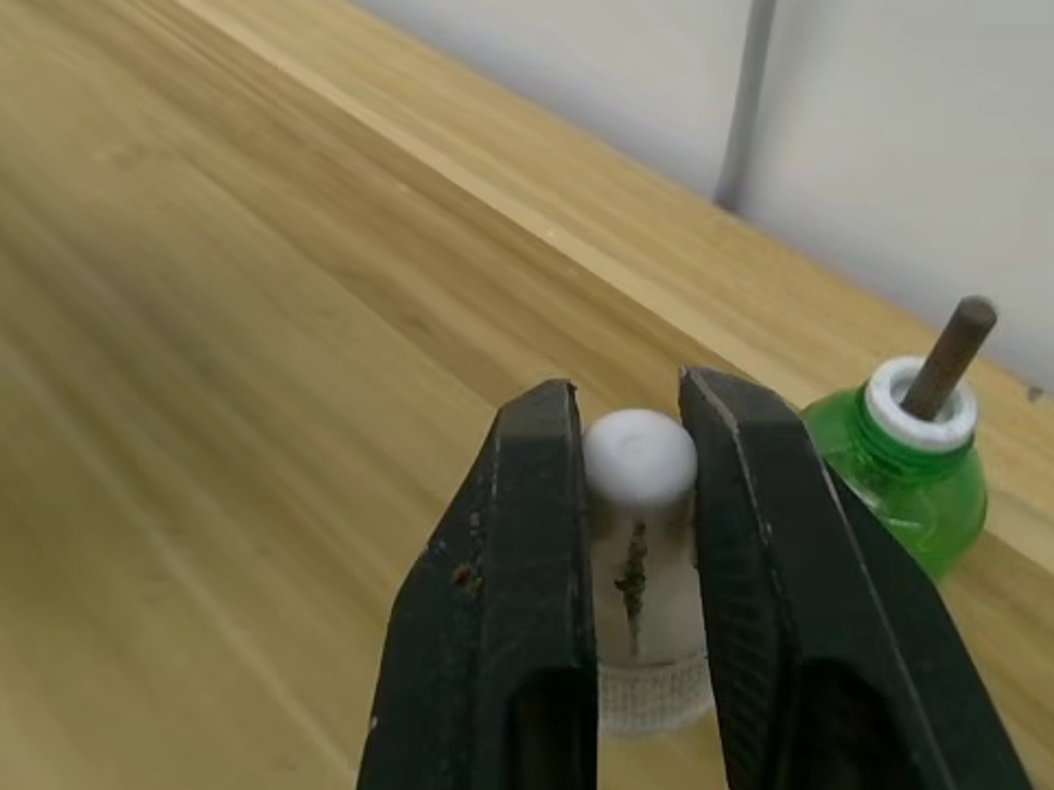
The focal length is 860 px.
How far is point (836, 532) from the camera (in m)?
0.068
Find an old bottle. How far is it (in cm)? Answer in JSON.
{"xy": [904, 458], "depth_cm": 16.2}
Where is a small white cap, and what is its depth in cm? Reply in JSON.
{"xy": [639, 469], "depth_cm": 8.7}
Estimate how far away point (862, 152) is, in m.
0.249
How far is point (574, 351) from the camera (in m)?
0.234
